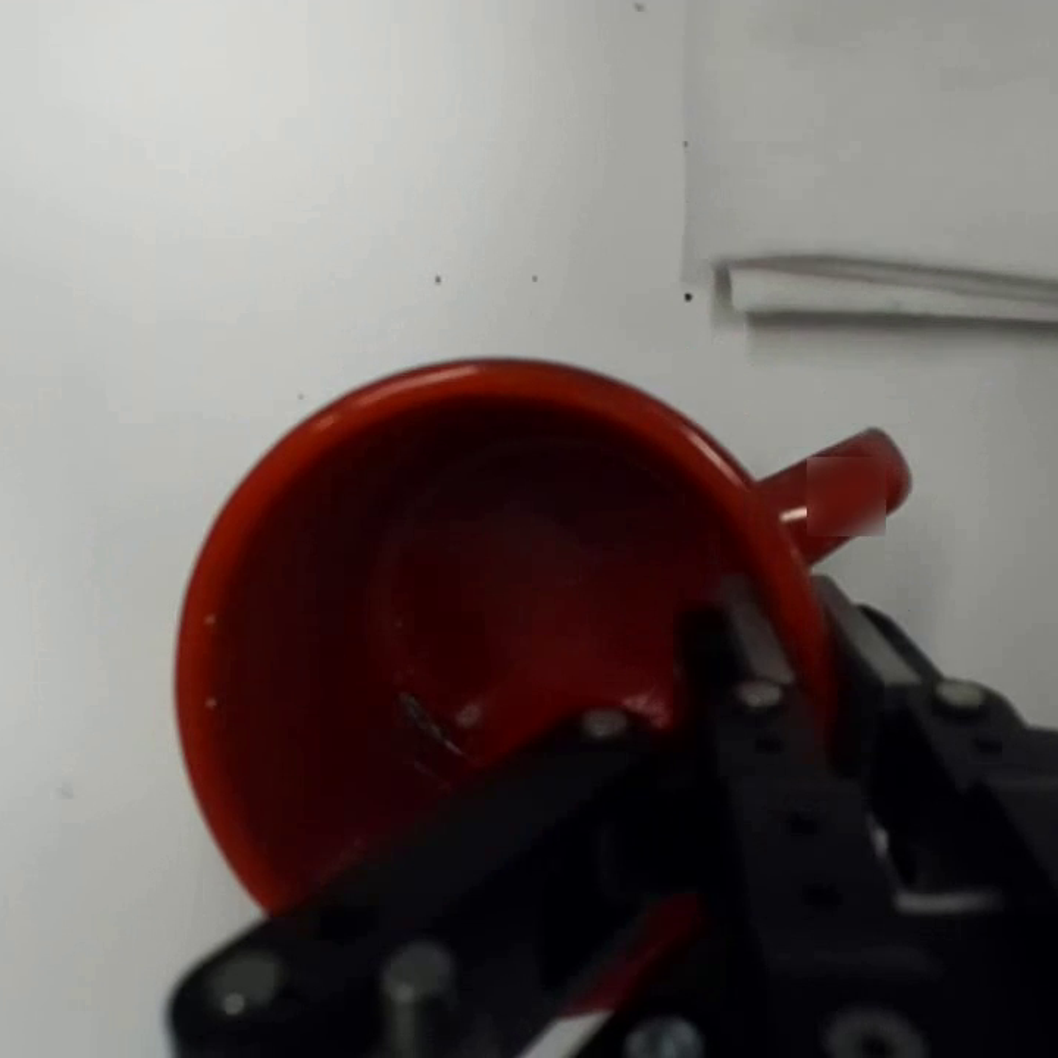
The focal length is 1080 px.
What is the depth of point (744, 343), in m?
0.240
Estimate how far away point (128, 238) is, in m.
0.244
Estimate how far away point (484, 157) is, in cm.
24.0
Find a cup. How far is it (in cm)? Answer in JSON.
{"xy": [478, 531], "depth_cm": 20.8}
